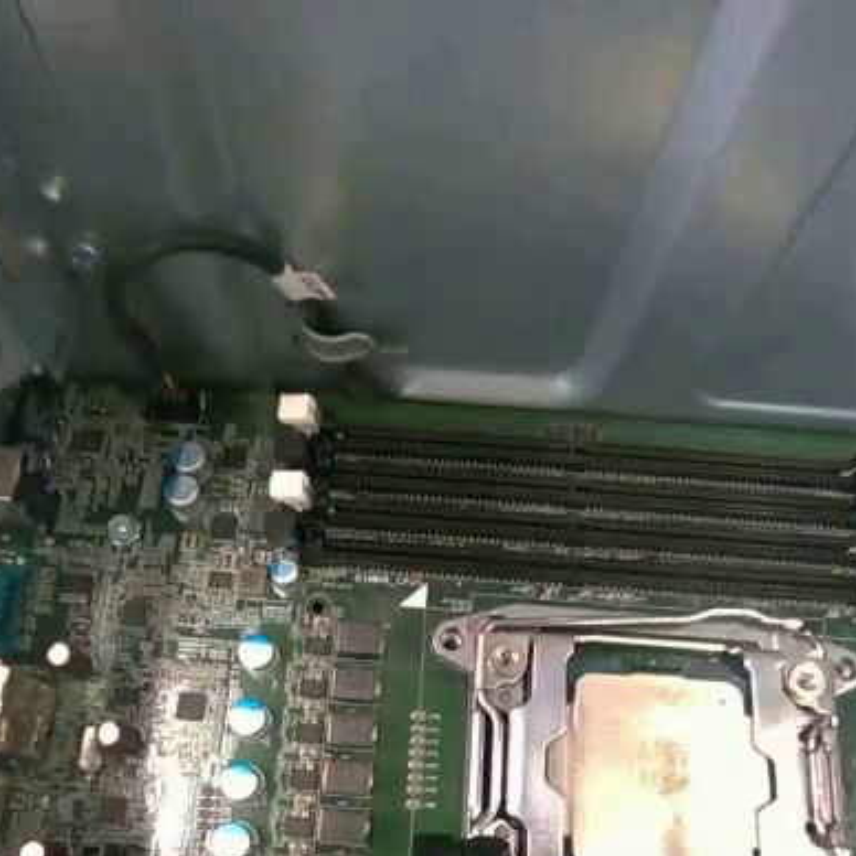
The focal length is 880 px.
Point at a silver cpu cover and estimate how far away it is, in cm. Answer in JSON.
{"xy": [689, 782], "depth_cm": 19.0}
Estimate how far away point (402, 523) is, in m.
0.214
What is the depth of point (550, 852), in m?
0.186
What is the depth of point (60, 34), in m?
0.132
